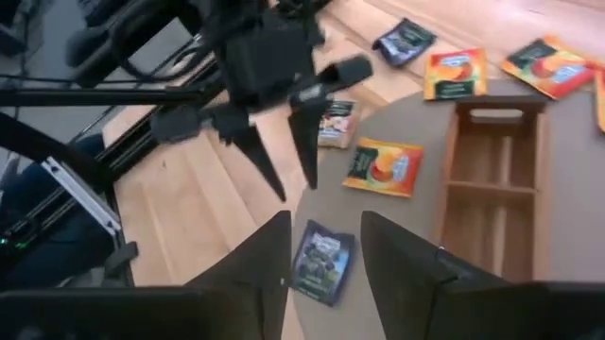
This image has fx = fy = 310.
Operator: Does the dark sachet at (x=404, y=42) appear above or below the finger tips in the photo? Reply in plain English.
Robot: The dark sachet at (x=404, y=42) appears above the finger tips in the photo.
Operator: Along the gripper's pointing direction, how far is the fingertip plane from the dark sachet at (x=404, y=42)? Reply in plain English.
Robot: Roughly 14.4 in ahead of the tips.
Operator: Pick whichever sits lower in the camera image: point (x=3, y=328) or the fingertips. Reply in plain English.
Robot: In the camera image, point (x=3, y=328) appears lower than the fingertips.
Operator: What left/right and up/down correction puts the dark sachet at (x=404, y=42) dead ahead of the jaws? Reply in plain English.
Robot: Approximately 5.3 in right and 2.9 in up.
